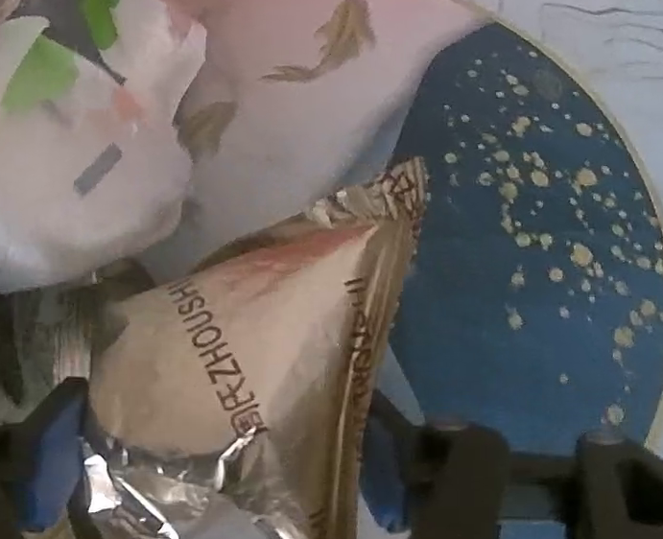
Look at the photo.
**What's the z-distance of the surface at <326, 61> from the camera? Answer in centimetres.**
23.2 centimetres.

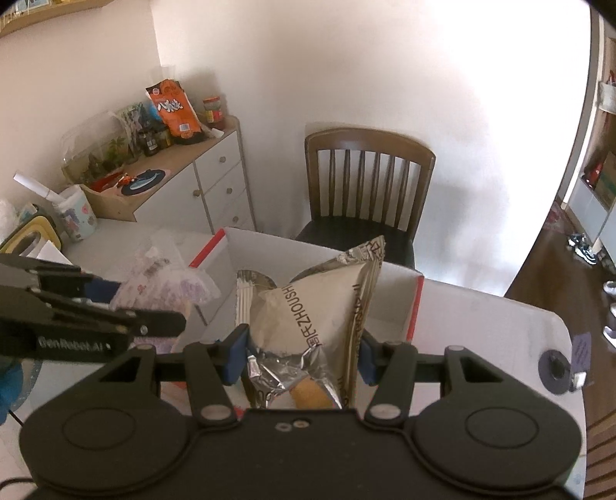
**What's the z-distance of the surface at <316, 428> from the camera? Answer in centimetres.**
5.2 centimetres.

